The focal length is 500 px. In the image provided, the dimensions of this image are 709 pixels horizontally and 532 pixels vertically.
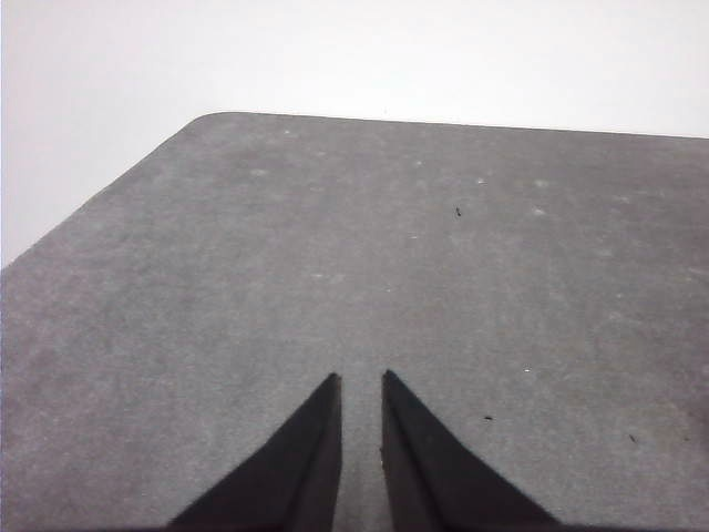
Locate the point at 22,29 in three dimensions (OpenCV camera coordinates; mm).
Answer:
(-458, -320, 675)

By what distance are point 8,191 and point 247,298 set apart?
67.4 cm

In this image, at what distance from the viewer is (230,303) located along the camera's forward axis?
0.35 metres

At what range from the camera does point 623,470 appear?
244 mm

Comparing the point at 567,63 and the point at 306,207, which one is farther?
the point at 567,63

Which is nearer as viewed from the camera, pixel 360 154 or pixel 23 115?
pixel 360 154

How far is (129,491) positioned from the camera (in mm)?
229

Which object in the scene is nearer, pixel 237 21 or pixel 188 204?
pixel 188 204

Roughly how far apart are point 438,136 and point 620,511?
526 mm

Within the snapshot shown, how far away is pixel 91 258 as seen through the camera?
0.39 metres

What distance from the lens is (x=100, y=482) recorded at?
232 millimetres

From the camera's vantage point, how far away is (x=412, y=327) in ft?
1.09

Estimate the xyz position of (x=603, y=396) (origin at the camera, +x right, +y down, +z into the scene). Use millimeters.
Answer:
(135, 73, 285)

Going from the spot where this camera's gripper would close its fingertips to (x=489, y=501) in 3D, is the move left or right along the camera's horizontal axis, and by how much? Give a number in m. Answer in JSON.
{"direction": "right", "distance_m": 0.017}

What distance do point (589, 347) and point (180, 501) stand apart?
0.25 meters

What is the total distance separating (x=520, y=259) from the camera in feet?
1.34

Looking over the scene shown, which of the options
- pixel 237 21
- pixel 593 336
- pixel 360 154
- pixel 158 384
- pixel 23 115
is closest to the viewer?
pixel 158 384

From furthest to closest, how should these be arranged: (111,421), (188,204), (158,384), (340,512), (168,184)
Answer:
(168,184)
(188,204)
(158,384)
(111,421)
(340,512)

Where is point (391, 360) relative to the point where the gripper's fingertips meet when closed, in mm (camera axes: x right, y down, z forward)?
(17, 28, 182)

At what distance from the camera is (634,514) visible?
225mm

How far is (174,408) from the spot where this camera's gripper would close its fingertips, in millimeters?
185

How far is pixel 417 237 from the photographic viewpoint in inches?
17.17

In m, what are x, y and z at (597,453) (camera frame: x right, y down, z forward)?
(0.117, 0.094, 0.252)

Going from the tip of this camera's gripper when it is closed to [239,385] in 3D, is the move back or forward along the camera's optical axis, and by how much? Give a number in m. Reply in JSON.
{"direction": "forward", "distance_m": 0.163}

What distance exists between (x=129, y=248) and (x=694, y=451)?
0.40 meters

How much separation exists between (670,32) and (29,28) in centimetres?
83.9

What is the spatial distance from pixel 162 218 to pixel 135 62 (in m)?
0.36
